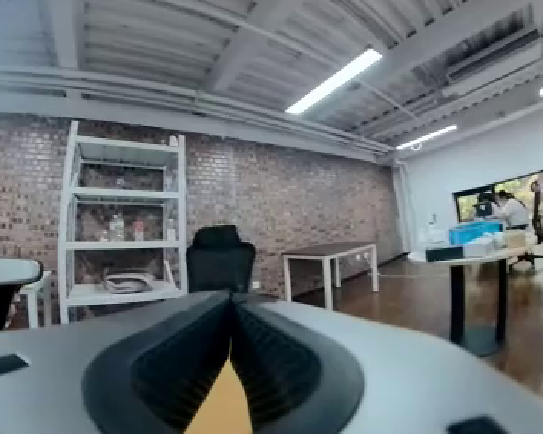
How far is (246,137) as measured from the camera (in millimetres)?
3122

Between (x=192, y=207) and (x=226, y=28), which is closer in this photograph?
(x=226, y=28)

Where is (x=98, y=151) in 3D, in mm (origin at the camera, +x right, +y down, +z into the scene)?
(-1500, -545, 1623)

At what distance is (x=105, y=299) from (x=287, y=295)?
2.32 meters

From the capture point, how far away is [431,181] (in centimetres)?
484.2

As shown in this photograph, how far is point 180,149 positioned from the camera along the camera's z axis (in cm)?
188.5

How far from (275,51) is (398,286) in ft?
11.90

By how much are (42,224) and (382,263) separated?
5.83m

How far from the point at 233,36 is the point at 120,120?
1.56 metres

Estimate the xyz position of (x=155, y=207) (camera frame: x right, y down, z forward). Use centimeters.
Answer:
(-122.1, -7.4, 226.7)

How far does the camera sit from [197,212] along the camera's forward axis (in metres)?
2.58

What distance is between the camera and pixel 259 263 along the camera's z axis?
3057 mm

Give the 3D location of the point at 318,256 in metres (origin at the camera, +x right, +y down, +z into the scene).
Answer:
(0.542, 0.463, 2.738)

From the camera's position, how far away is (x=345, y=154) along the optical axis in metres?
4.63

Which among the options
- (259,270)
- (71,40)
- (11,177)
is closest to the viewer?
(71,40)

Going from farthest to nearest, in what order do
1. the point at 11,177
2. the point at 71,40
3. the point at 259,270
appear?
the point at 259,270 > the point at 11,177 > the point at 71,40

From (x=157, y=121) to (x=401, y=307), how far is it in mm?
3607

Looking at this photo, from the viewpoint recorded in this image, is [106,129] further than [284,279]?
No

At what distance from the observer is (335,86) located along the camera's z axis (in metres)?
2.02

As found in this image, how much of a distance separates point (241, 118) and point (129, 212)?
1.81 m

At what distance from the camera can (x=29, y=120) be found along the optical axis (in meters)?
1.51

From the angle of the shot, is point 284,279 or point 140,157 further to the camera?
point 284,279

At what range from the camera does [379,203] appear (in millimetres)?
5325
